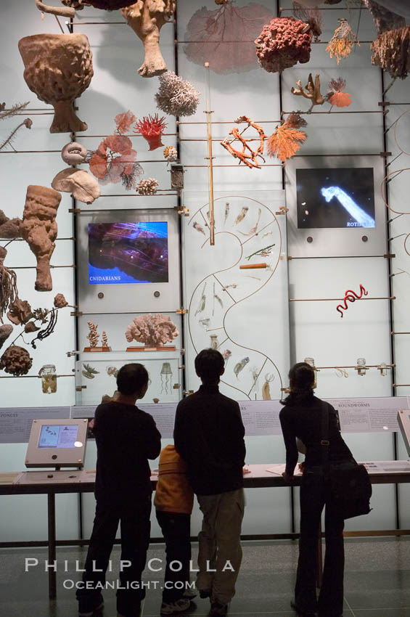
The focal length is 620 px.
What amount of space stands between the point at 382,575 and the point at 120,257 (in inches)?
118

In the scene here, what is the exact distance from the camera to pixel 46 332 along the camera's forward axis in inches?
183

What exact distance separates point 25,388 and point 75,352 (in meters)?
0.64

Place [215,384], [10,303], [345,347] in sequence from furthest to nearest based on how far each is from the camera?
[345,347] > [10,303] > [215,384]

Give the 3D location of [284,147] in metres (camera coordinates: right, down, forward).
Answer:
(0.62, -1.24, 4.80)

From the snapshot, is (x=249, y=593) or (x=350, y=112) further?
(x=350, y=112)

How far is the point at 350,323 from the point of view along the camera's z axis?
16.9 feet

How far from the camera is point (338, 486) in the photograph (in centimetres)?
324

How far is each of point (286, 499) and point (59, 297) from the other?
8.04 ft

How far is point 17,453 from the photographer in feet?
16.5

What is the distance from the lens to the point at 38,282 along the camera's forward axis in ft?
14.1

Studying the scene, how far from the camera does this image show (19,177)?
16.8ft

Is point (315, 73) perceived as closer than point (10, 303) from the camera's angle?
No

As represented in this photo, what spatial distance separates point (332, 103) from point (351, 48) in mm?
626

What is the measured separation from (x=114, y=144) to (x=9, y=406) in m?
2.27

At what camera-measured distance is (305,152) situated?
17.0ft

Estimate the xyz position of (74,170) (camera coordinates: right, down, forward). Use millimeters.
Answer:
(-959, -1014, 4559)

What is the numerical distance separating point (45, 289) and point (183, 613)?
2.25 m

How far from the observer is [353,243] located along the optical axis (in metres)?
5.12

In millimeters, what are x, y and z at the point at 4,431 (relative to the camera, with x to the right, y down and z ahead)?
(-1455, 893, 4512)

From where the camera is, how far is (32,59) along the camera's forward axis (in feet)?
12.7

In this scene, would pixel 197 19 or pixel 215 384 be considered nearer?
pixel 215 384

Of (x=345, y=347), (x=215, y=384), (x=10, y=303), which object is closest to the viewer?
(x=215, y=384)
